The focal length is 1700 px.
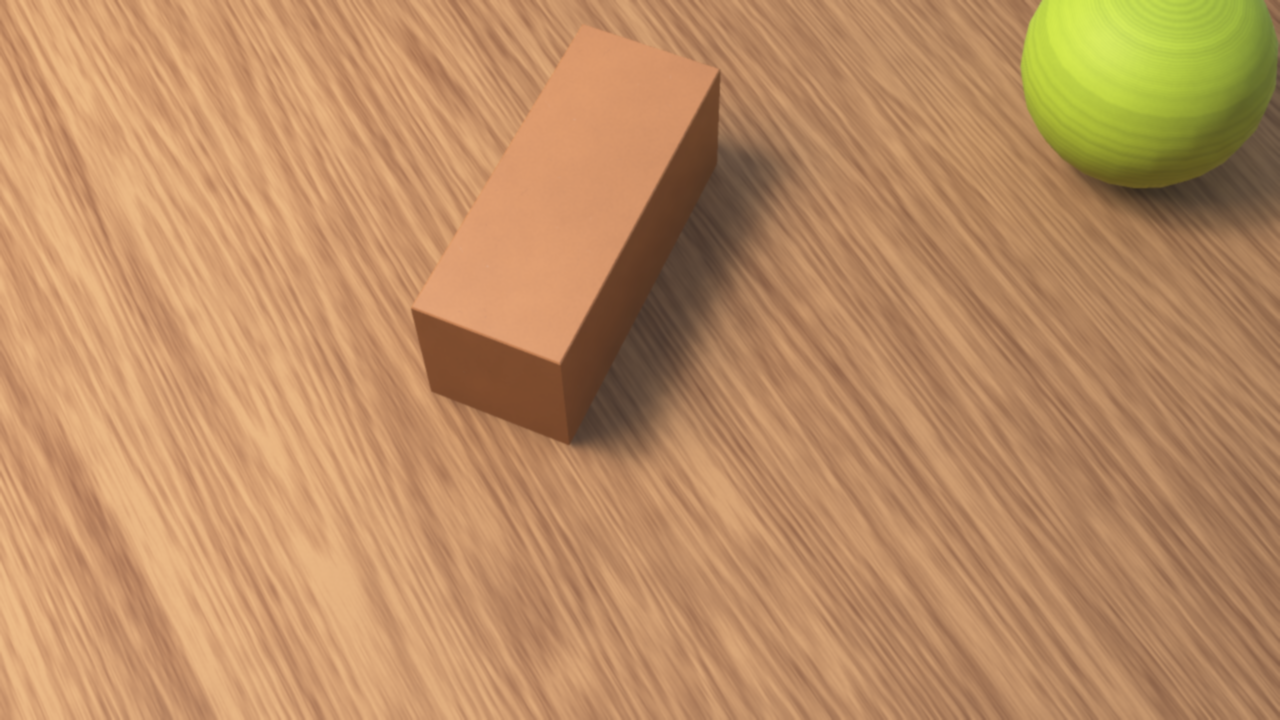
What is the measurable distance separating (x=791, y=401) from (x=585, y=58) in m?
0.116

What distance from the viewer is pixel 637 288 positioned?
48.9 centimetres

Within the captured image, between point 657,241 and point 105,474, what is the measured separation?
0.169m

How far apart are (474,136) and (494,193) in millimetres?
73

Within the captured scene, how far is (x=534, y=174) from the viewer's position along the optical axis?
0.471 m

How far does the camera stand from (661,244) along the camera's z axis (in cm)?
49.7

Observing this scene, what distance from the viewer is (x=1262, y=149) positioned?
52.8 cm

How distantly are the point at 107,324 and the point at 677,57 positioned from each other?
0.608 feet

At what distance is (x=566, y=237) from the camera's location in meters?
0.460

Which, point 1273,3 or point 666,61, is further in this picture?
point 1273,3

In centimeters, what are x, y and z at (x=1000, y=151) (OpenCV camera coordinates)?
(11.2, -6.5, 53.0)

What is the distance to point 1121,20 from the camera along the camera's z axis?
47.3 centimetres

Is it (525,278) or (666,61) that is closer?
(525,278)

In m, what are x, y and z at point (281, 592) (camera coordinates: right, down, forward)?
(-0.097, 0.063, 0.458)

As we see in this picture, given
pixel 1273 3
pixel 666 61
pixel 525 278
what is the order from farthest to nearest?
pixel 1273 3 > pixel 666 61 > pixel 525 278

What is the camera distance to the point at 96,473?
477mm

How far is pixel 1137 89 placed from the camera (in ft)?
1.546

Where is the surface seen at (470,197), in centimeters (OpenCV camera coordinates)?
(-5.2, -5.0, 52.4)

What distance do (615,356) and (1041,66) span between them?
0.489 feet

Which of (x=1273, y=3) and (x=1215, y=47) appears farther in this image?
(x=1273, y=3)

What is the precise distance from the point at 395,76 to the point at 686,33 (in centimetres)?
9.6

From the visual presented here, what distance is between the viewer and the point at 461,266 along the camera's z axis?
456mm

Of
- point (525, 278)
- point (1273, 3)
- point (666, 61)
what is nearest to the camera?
point (525, 278)
